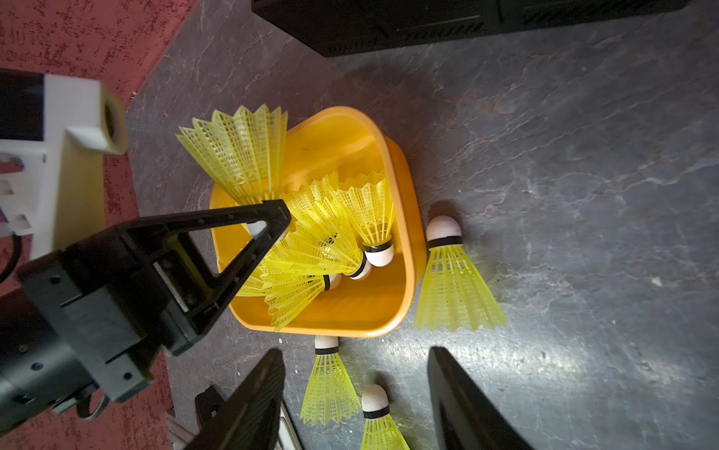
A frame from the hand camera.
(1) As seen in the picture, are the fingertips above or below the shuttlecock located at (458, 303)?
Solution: The fingertips appear below the shuttlecock located at (458, 303) in the picture.
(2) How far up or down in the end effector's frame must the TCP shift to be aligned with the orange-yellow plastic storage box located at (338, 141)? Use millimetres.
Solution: Move 44 millimetres up.
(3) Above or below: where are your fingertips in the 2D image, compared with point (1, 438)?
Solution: The fingertips appear above point (1, 438) in the 2D image.
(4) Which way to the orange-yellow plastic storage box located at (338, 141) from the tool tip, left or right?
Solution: Left!
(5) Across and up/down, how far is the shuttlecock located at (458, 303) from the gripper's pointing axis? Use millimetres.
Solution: It's 68 millimetres right and 33 millimetres down in the gripper's frame.
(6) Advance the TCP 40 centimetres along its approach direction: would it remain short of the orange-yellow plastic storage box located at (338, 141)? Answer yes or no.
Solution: No
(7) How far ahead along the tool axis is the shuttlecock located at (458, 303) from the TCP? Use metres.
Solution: 0.065 metres more.
